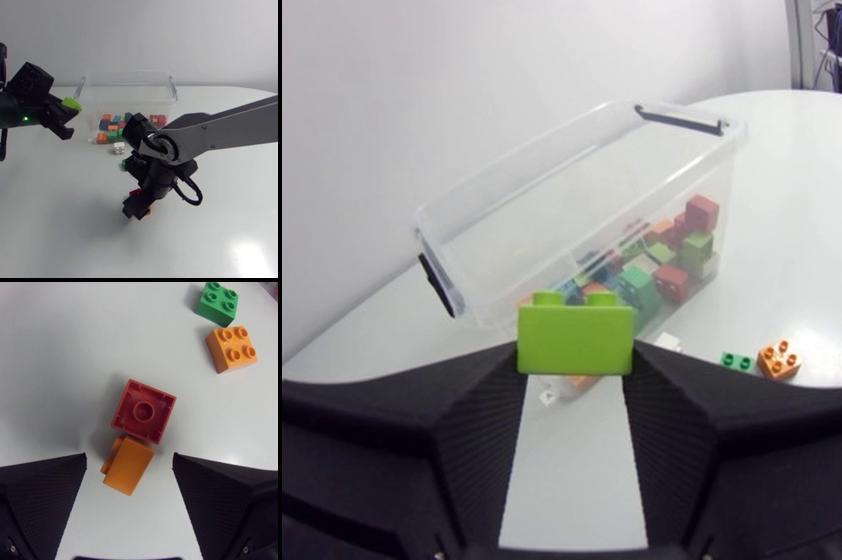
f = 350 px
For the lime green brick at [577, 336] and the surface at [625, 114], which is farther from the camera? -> The surface at [625, 114]
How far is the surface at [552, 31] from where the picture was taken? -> Roughly 527 millimeters
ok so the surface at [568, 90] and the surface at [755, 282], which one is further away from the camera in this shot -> The surface at [568, 90]
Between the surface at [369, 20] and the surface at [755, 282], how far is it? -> Roughly 635 millimeters
